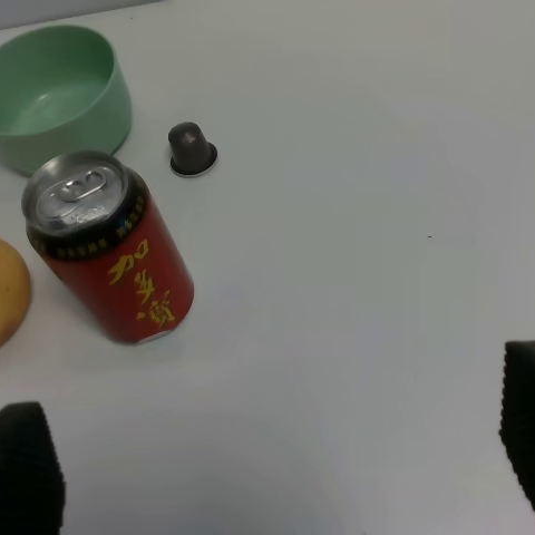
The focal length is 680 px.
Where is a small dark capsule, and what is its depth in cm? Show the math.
Position in the image: (193, 148)
Endpoints: (171, 130), (204, 171)
Apparent size = sqrt((204 - 171)**2 + (171 - 130)**2) = 53 px
Physical size ~ 3.7 cm
Distance = focal length * physical size / apparent size = 680 * 3.7 / 53 = 47.5 cm
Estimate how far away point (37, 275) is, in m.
0.462
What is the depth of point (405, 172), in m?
0.475
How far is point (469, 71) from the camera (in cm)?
52.9
